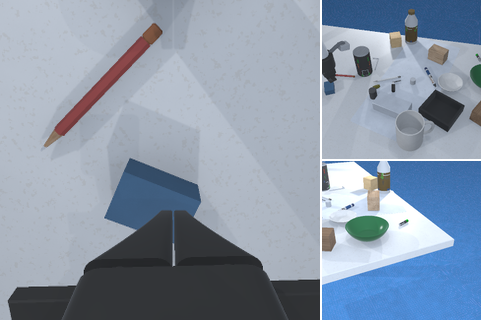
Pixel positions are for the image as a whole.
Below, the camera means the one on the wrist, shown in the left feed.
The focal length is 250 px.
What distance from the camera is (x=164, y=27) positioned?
0.148m

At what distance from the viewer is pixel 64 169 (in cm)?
18.9

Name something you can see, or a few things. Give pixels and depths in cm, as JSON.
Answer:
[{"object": "block", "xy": [150, 196], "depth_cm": 16.7}, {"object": "pencil", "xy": [104, 83], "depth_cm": 15.6}]

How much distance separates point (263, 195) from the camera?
189mm

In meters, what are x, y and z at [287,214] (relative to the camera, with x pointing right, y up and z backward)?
(0.099, -0.040, -0.194)

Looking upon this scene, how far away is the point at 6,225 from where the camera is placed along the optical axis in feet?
0.688

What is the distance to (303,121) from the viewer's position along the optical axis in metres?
0.165

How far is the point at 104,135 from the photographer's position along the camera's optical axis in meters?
0.177

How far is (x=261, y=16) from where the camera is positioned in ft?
0.464

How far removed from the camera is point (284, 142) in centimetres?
17.2
